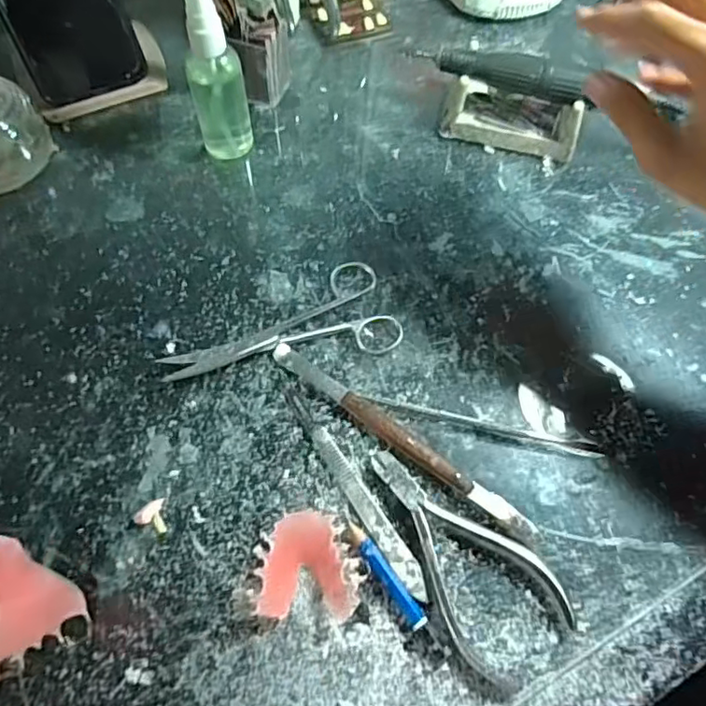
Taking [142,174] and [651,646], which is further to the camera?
[142,174]

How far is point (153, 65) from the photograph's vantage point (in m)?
0.431

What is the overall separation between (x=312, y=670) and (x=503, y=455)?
0.144 meters

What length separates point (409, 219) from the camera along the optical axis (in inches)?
15.40

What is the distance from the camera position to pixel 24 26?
15.36 inches

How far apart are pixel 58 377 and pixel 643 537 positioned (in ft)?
1.082

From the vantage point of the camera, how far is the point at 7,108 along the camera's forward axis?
36.5 cm

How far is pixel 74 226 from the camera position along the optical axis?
0.382m

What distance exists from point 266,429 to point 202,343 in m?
0.067

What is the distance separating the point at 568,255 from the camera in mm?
383

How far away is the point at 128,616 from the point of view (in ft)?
0.934

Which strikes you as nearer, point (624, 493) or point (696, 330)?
point (624, 493)

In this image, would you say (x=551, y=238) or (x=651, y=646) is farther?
(x=551, y=238)

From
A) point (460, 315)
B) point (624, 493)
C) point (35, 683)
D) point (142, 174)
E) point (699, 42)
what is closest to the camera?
point (699, 42)

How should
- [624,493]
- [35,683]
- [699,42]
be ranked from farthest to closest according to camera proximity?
[624,493] → [35,683] → [699,42]

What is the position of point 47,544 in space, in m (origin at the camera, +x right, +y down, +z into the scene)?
(-0.151, 0.094, 0.298)

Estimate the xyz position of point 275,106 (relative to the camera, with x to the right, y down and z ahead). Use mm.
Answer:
(-58, -185, 431)

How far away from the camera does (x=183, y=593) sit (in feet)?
0.950

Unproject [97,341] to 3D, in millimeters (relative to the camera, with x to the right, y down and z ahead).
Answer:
(-149, -7, 345)

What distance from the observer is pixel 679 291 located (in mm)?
374

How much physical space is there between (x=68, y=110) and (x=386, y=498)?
35.2cm

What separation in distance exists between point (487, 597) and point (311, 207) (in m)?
0.259

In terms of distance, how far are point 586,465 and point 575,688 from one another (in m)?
0.107
